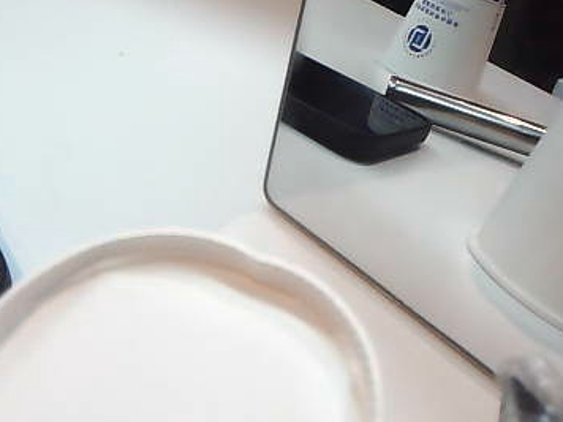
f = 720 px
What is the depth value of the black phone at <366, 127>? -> 0.206m
